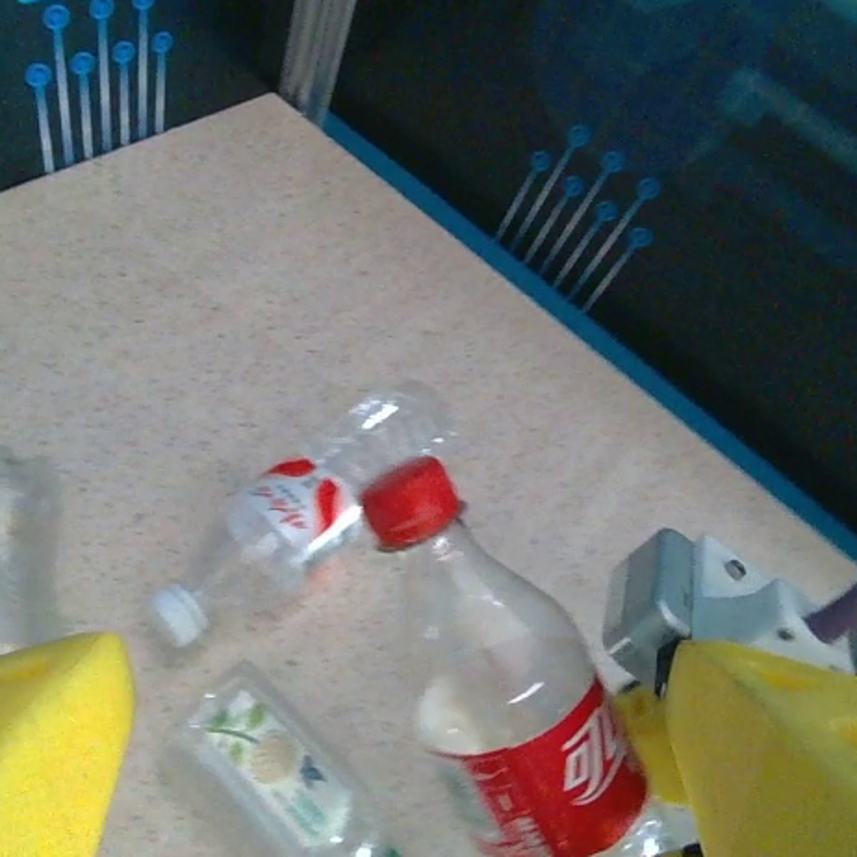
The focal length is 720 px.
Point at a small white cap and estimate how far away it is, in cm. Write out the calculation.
Position in the image: (179, 616)
Opposite edges: (160, 590), (193, 639)
Apparent span = √((193 − 160)² + (639 − 590)²) = 59 px
Real span ≈ 3.1 cm
Distance = focal length × real span / apparent span = 720 × 3.1 / 59 = 37.8 cm
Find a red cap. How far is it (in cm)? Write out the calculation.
Position in the image: (410, 503)
Opposite edges: (368, 524), (451, 483)
Apparent span = √((451 − 368)² + (524 − 483)²) = 93 px
Real span ≈ 2.9 cm
Distance = focal length × real span / apparent span = 720 × 2.9 / 93 = 22.5 cm
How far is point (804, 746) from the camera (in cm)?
6.4
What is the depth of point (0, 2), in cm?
45.9
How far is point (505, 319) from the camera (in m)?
0.639
